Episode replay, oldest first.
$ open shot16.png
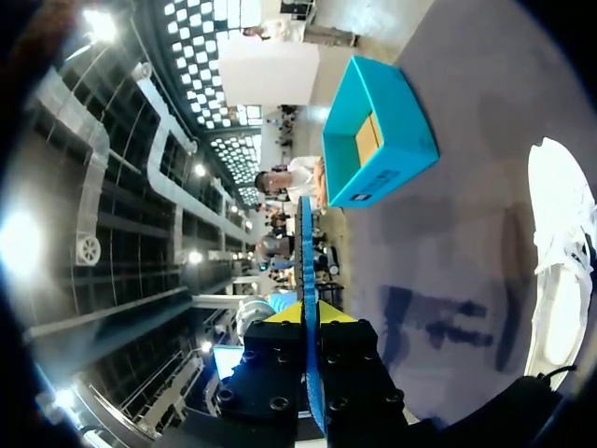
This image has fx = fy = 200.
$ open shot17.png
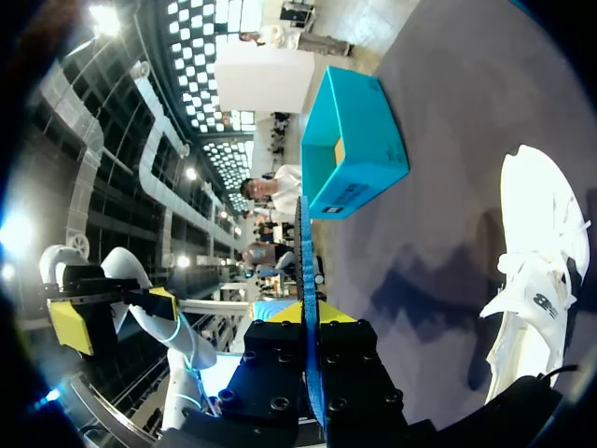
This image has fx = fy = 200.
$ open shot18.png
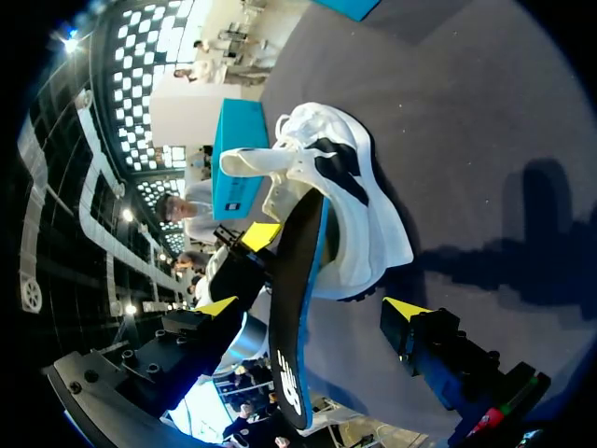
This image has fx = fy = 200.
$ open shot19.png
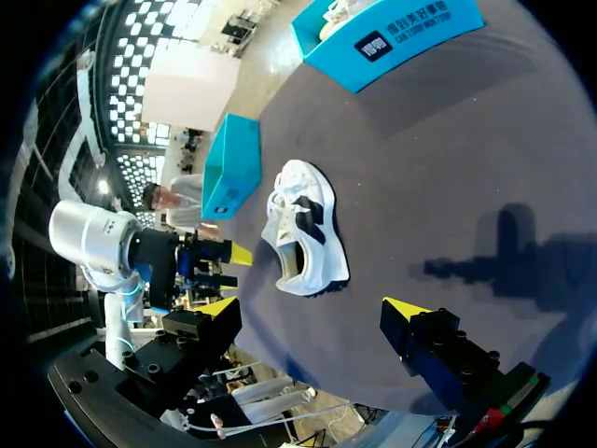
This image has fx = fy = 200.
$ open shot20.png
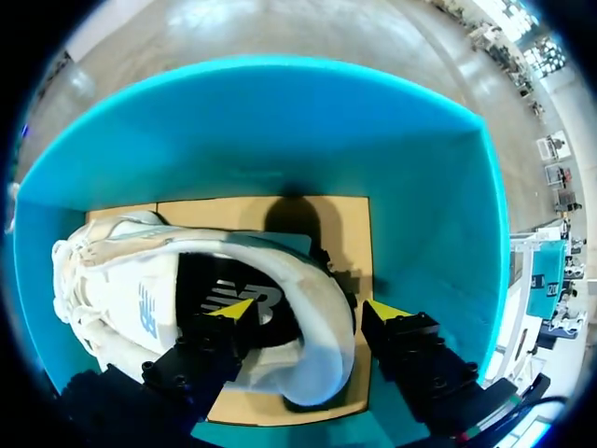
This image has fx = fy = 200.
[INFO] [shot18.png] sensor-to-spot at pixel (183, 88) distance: 10 feet.
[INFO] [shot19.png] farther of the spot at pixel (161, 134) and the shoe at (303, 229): The spot at pixel (161, 134).
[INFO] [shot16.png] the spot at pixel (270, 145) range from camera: 22 feet.
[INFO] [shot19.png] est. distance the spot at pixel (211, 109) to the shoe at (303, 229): 20 feet.
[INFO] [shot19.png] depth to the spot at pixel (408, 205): 1 foot.
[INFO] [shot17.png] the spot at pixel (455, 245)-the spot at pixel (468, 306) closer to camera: The spot at pixel (468, 306).
